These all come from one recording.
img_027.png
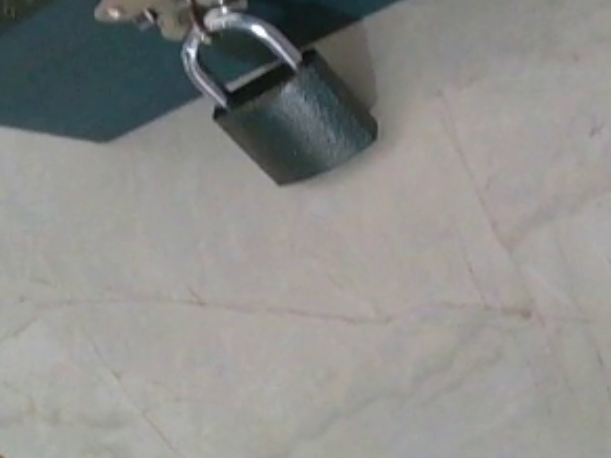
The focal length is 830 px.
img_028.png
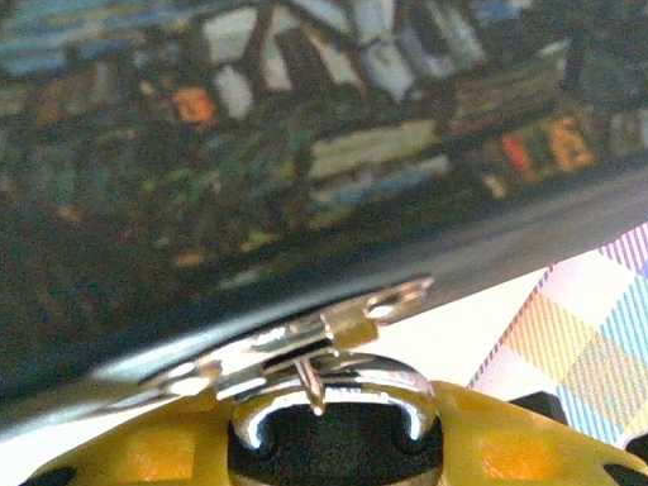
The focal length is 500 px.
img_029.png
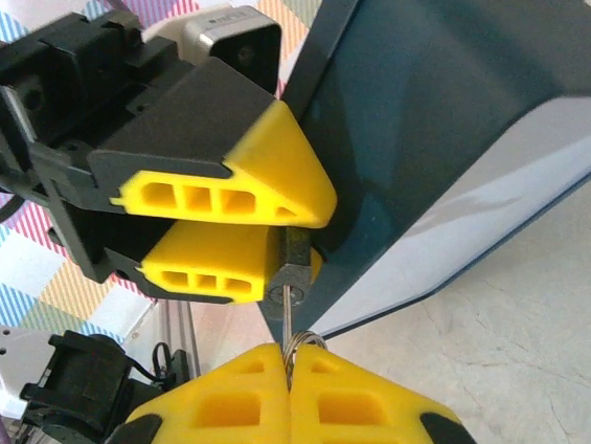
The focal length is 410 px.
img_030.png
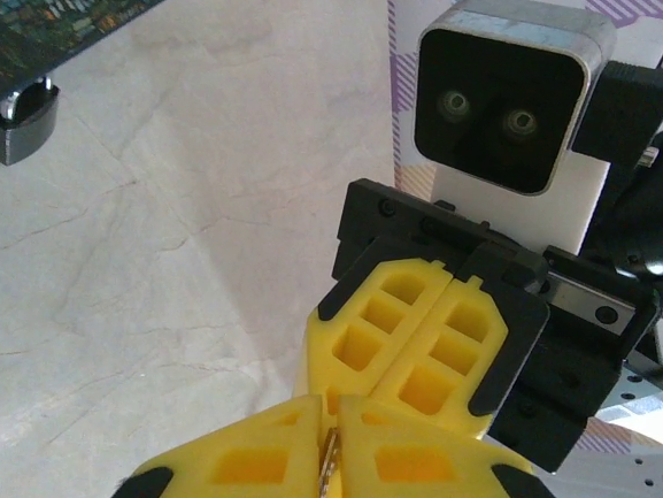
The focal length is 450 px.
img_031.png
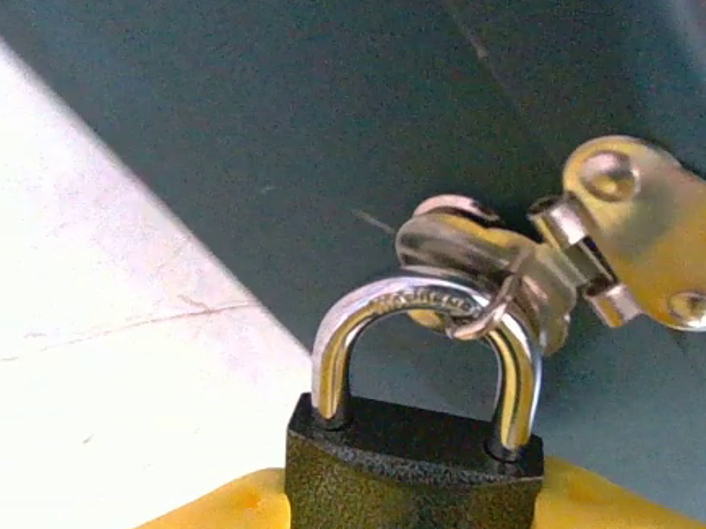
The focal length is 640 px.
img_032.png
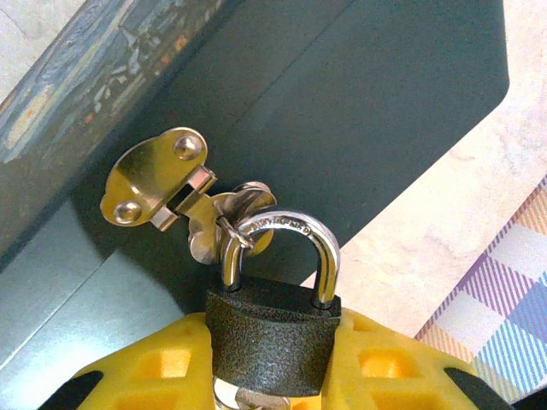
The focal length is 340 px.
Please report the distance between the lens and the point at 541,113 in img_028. 2.3 inches or so.
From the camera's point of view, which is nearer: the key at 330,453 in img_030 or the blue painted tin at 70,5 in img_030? Should be the key.
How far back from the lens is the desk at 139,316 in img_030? I'd say 10.7 inches.
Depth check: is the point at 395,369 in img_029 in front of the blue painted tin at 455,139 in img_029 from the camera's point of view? No
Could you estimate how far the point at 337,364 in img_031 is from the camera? I'd estimate 3.1 inches.
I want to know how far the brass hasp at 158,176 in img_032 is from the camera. That's 2.6 inches.
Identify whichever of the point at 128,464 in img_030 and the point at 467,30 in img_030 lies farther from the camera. The point at 128,464 in img_030 is further.
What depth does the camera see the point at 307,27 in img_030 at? 17.3 inches, roughly.
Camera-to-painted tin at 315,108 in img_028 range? Around 2.3 inches.
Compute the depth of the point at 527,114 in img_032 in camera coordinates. 19.3 inches from the camera.
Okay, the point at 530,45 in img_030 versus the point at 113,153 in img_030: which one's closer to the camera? The point at 530,45 in img_030, I think.
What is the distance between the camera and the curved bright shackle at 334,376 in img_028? Close to 2.9 inches.
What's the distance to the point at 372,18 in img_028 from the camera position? Roughly 2.5 inches.
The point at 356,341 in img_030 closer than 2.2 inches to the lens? No
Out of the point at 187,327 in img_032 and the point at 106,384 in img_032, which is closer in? The point at 106,384 in img_032 is nearer.
